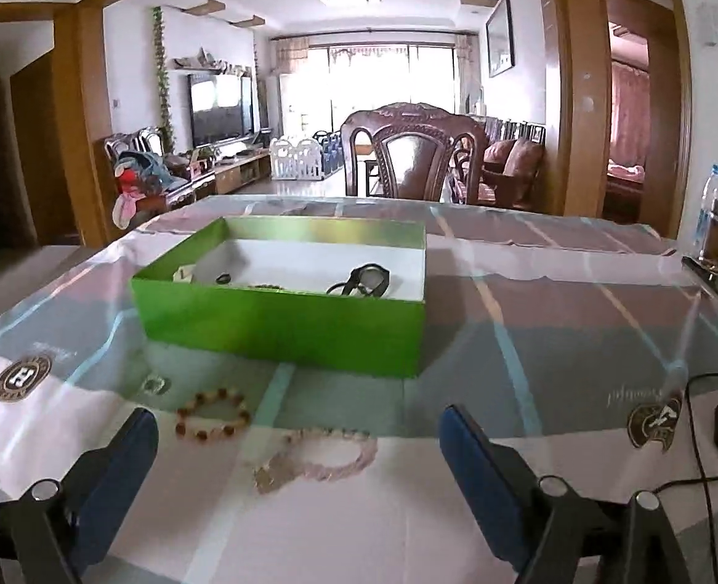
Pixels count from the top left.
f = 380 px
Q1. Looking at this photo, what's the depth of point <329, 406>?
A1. 28.2 centimeters

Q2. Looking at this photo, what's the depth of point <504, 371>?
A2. 32.1 centimeters

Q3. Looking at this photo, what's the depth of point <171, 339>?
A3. 33.8 centimeters

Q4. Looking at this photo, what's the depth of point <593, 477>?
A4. 21.2 centimeters

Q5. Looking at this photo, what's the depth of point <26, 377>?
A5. 27.2 centimeters

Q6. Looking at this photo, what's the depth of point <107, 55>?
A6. 241.0 centimeters

